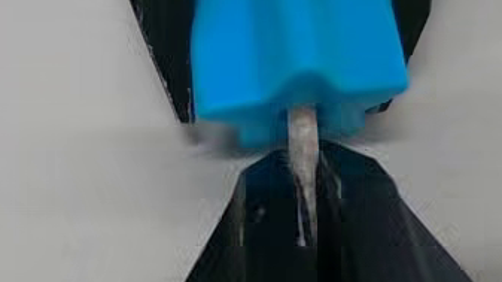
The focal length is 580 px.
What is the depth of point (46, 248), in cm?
9.4
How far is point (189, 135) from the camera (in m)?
0.102
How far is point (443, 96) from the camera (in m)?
0.102
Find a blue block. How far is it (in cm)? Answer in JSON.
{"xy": [294, 23], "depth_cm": 8.5}
